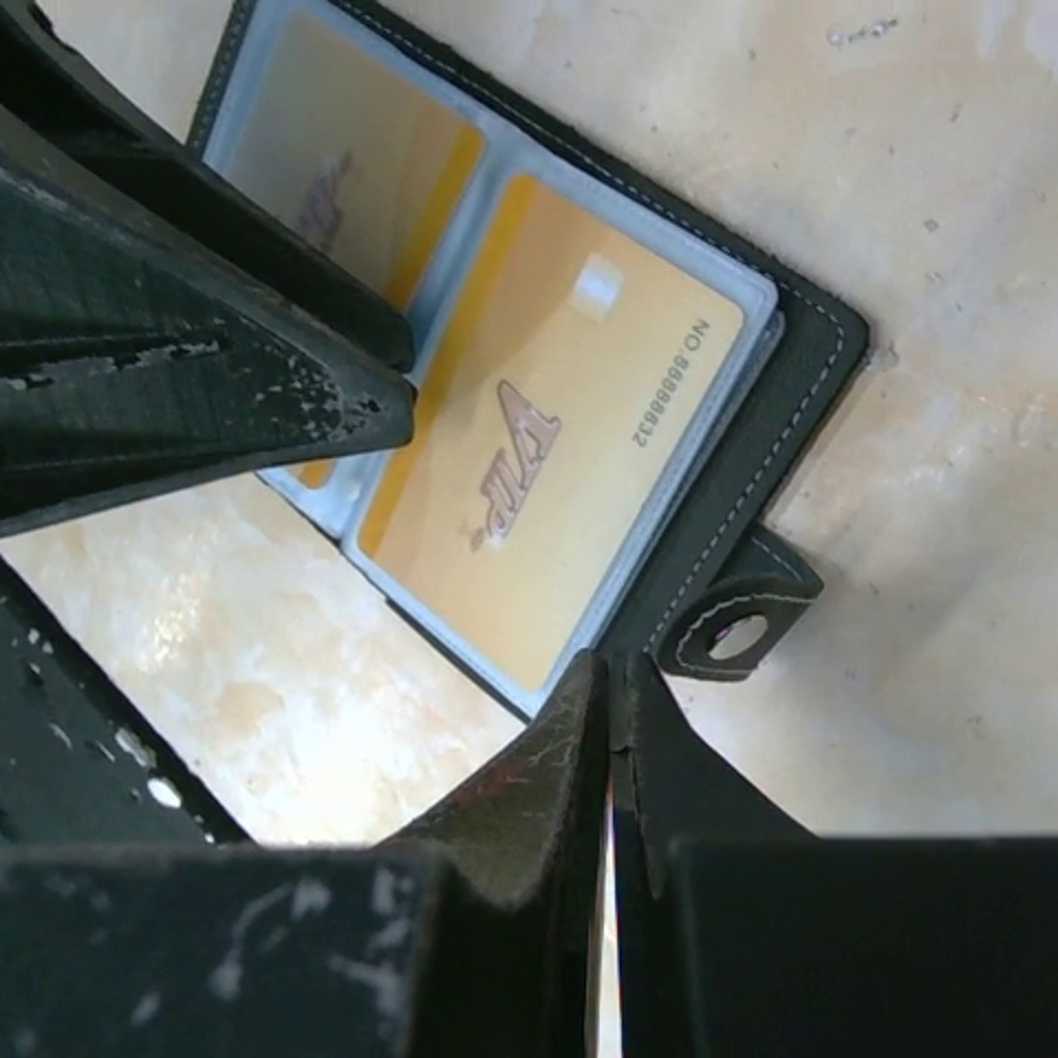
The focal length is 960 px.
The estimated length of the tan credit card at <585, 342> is 8.7 centimeters.
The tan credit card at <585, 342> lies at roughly 17.7 centimeters from the camera.
